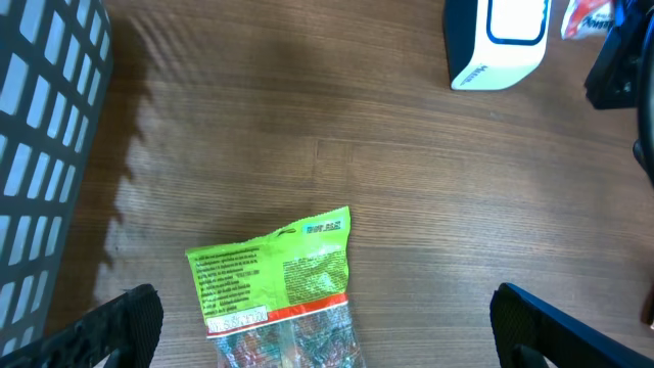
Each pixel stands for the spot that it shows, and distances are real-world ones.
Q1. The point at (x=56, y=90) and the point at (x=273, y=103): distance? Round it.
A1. about 17 centimeters

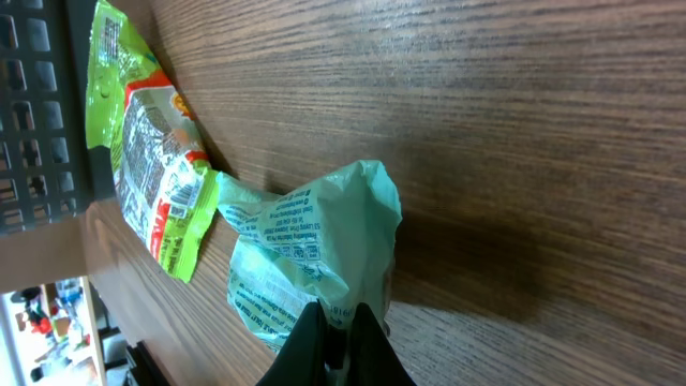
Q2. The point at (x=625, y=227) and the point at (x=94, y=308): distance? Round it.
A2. about 201 centimeters

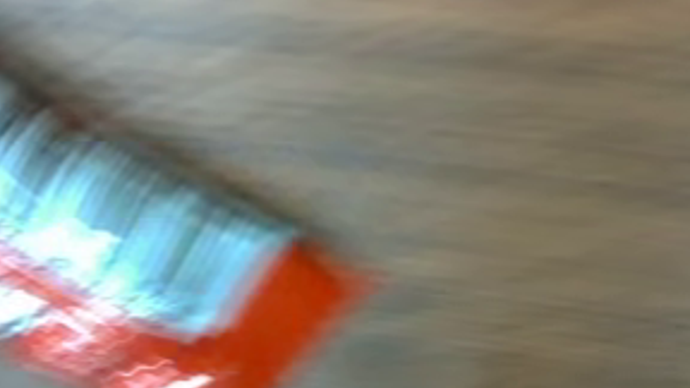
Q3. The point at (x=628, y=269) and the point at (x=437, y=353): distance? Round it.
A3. about 2 centimeters

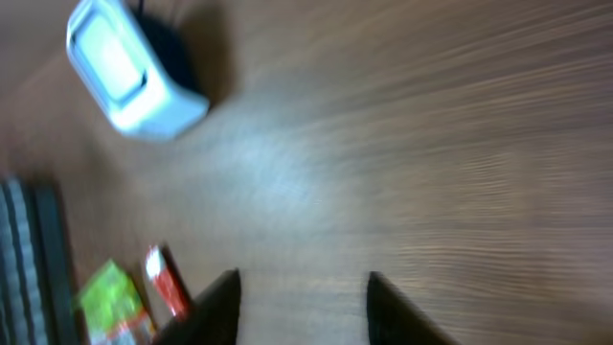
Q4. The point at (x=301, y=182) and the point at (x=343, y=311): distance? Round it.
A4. about 12 centimeters

